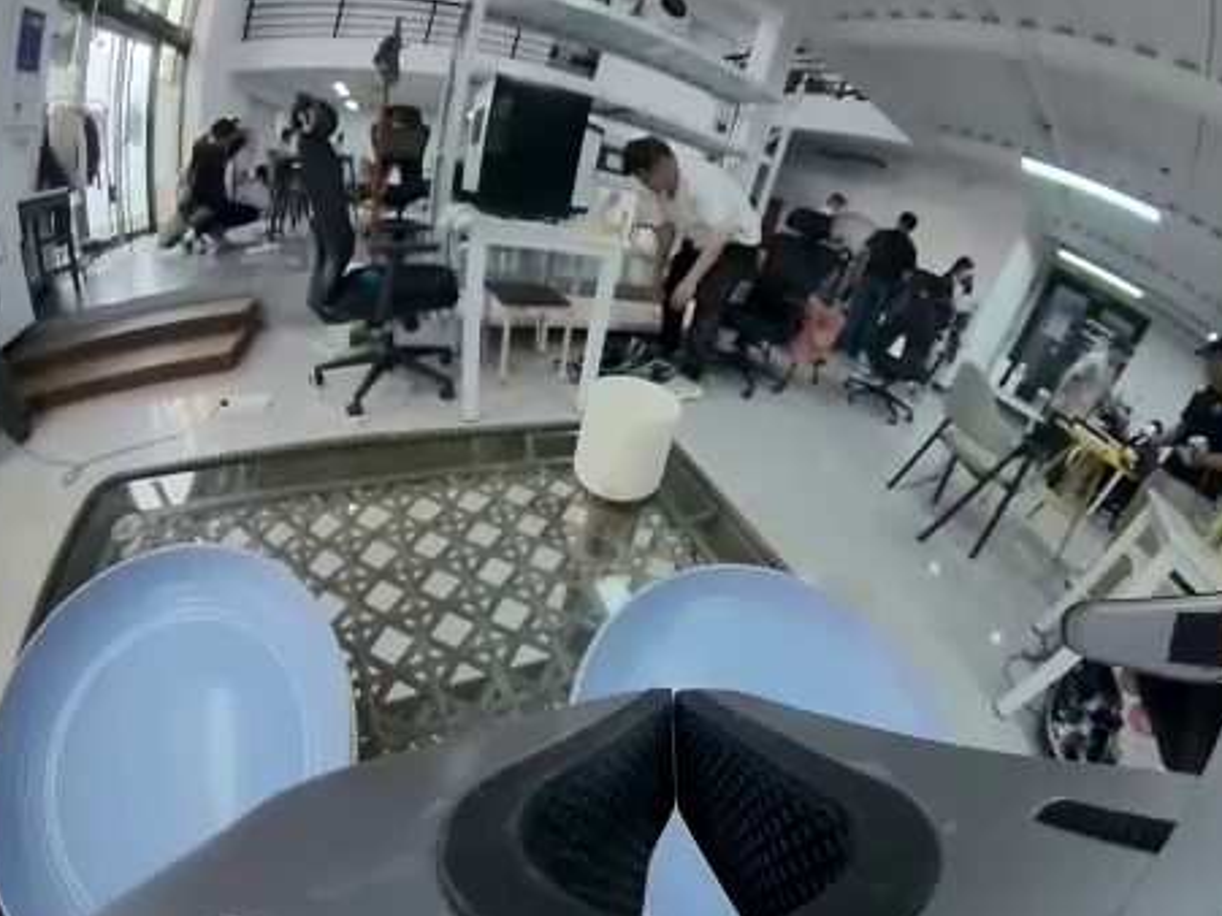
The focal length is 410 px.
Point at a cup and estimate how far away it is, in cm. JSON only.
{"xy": [629, 434], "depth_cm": 33.8}
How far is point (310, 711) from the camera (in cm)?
15.2
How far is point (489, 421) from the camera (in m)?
1.567
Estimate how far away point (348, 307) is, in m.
1.198
